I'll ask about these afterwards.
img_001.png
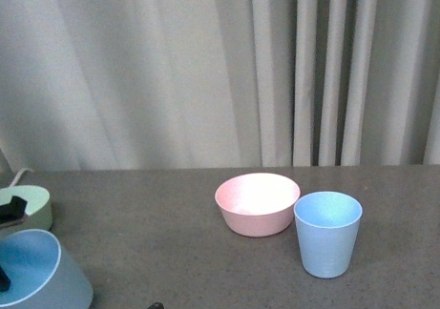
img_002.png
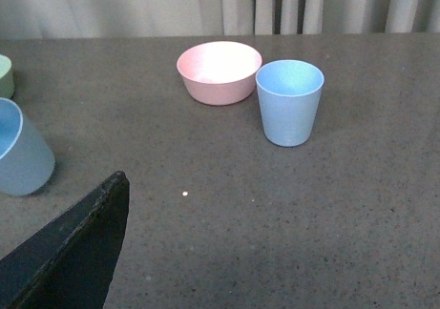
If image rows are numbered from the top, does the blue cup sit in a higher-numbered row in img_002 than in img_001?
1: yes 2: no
2
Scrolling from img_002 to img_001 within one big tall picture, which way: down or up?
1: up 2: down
1
